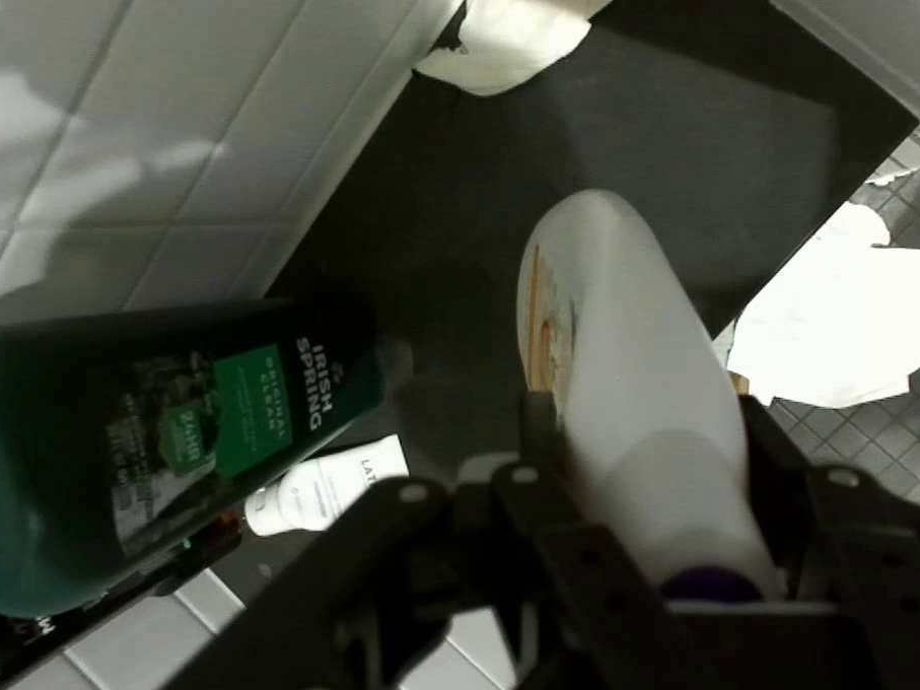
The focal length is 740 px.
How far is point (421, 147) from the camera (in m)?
0.391
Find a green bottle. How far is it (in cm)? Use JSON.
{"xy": [63, 436], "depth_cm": 21.6}
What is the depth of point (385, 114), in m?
0.393
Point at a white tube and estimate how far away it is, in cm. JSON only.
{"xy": [306, 496], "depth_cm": 43.9}
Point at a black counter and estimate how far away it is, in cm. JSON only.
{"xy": [670, 122], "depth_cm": 35.4}
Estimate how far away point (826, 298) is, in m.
1.195
